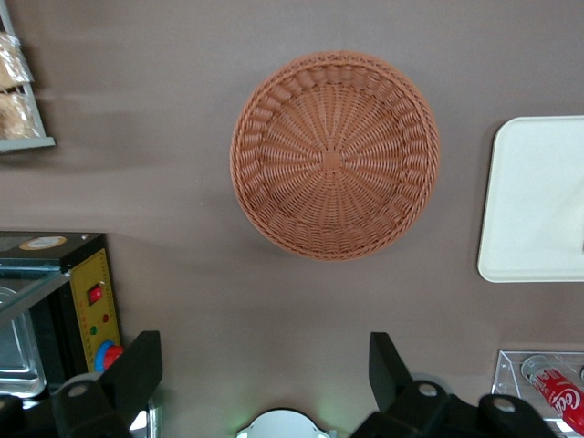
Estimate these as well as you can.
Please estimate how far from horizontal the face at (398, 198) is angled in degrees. approx. 51°
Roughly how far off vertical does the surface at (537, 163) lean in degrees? approx. 89°
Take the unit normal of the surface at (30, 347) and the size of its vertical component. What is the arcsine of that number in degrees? approx. 68°
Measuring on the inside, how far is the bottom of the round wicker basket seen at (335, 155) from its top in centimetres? approx. 4 centimetres
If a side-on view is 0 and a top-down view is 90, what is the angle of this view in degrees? approx. 73°
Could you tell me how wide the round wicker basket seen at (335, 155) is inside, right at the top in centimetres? approx. 27 centimetres
